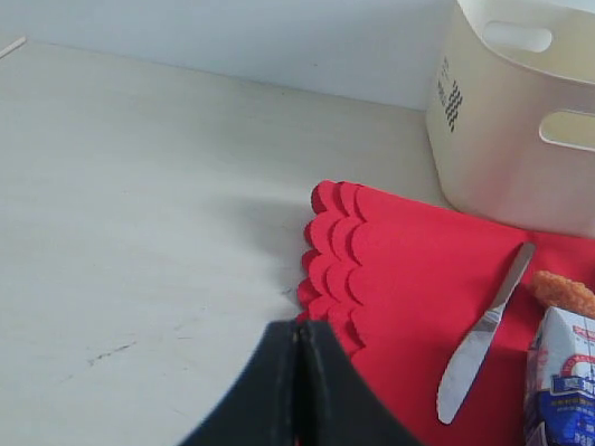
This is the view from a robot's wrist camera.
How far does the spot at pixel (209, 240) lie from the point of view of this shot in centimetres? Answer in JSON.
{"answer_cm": 42.4}
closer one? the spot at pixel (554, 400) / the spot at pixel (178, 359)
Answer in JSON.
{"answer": "spot at pixel (554, 400)"}
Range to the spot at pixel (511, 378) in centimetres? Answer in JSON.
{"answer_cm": 34.8}
